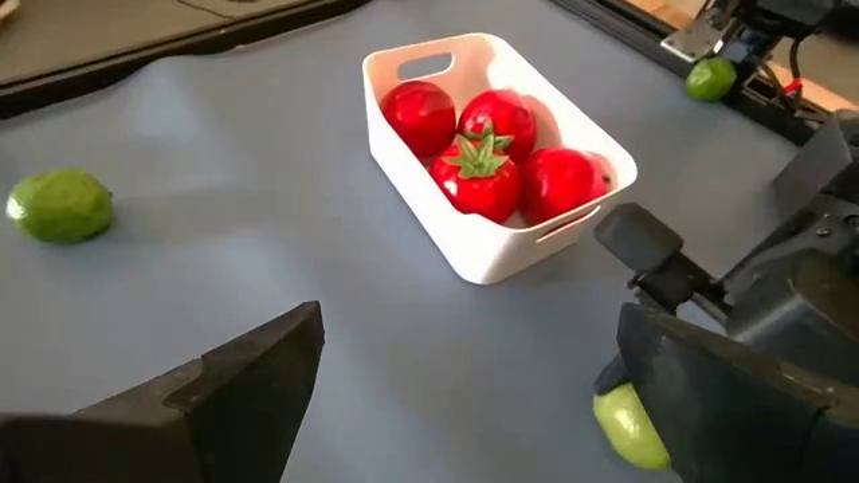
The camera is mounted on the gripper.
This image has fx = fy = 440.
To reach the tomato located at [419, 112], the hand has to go left.
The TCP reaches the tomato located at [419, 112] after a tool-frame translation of 0.022 m to the left, 0.038 m up and 0.260 m forward.
